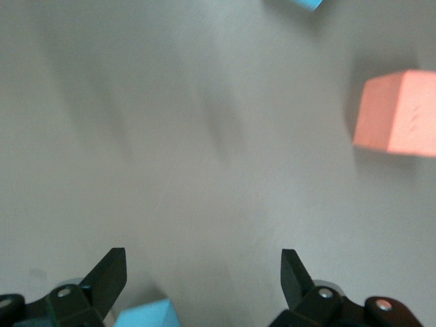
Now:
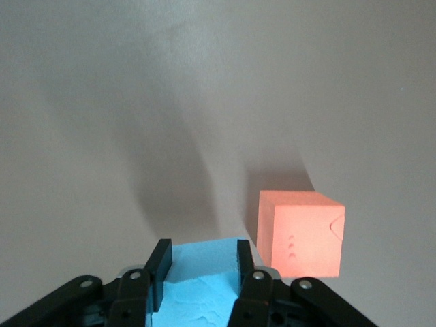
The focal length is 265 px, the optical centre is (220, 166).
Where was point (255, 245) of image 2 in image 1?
[352, 141]
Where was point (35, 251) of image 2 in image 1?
[133, 127]
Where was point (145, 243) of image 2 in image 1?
[241, 129]
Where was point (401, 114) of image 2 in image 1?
out of view
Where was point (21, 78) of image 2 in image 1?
out of view
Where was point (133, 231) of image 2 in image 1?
[231, 115]
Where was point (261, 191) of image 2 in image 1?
[367, 81]
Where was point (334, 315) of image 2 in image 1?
on the gripper
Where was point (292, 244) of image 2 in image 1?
[416, 117]
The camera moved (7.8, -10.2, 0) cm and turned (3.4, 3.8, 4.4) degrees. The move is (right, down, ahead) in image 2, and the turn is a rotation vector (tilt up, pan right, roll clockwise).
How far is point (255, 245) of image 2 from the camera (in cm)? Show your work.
In image 1: (352, 141)
Lens distortion: small
Without the rotation = (352, 141) rotated by (-3.4, -3.8, -4.4) degrees = (329, 148)
Shift in y = 148 - 245 = -97 px
Pixels from centre = 148 - 166 = -18 px
Depth = (focal length * move down - pixels from centre * move ahead) / shift = (265 * (-10.2) - (-18) * 0) / (-97) = (-2703 - 0) / (-97) = -2703 / (-97) = 27.9 cm
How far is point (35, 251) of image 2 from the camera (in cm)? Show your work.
In image 1: (133, 127)
Lens distortion: small
Without the rotation = (133, 127) rotated by (-3.4, -3.8, -4.4) degrees = (111, 150)
Shift in y = 150 - 251 = -101 px
Pixels from centre = 150 - 166 = -16 px
Depth = (focal length * move down - pixels from centre * move ahead) / shift = (265 * (-10.2) - (-16) * 0) / (-101) = (-2703 - 0) / (-101) = -2703 / (-101) = 26.8 cm
